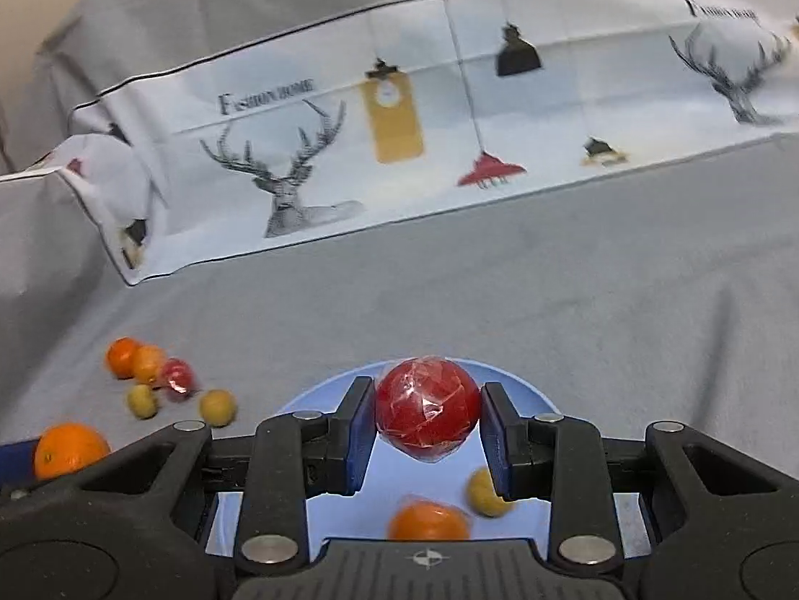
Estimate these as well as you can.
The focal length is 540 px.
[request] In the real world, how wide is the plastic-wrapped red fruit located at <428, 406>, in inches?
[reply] About 1.1in.
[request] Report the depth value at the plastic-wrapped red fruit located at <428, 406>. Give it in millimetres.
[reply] About 134mm.
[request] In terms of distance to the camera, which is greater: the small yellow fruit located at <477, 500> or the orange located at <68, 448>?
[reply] The small yellow fruit.
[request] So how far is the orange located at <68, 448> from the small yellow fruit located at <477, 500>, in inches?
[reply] About 8.0in.
